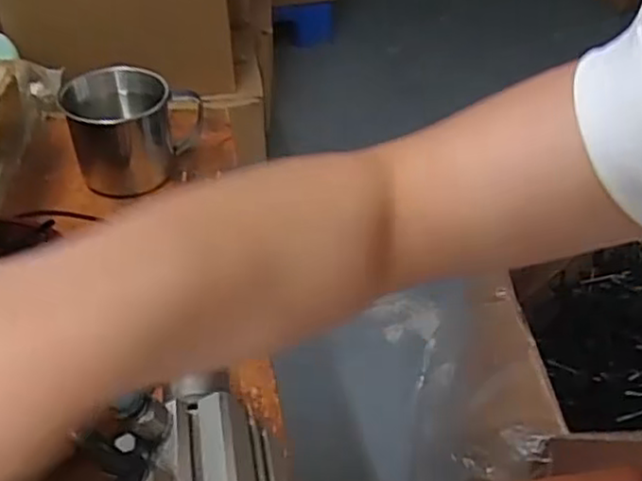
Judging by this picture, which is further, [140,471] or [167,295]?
[140,471]

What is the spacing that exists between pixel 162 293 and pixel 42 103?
214mm

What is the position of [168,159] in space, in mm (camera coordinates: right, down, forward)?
(-115, -62, 516)

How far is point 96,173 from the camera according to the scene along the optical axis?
506mm

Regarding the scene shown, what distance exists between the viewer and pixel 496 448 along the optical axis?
2.382 ft

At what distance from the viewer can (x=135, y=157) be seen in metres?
0.502

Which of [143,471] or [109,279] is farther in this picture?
[143,471]

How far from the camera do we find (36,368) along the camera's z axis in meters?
0.135

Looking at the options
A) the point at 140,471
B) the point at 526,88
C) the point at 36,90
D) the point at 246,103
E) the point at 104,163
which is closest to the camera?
the point at 140,471

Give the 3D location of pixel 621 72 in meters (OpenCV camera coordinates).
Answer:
(0.102, -0.057, 0.233)

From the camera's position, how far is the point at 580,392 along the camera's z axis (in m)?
0.815

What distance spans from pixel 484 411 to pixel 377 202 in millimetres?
554

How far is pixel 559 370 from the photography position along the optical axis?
2.695 ft

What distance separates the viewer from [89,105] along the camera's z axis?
0.497 meters

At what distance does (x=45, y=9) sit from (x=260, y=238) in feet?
4.093

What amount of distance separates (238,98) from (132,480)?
133.4 centimetres

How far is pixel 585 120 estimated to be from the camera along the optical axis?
0.234 meters

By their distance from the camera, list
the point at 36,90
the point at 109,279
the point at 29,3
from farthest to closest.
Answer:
the point at 29,3 → the point at 36,90 → the point at 109,279

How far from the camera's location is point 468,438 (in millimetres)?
753

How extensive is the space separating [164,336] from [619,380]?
29.65 inches

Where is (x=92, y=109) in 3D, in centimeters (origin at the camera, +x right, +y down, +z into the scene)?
(-16.7, -9.6, 49.9)

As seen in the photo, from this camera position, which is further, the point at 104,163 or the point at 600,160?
the point at 104,163

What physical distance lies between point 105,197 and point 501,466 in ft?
1.656
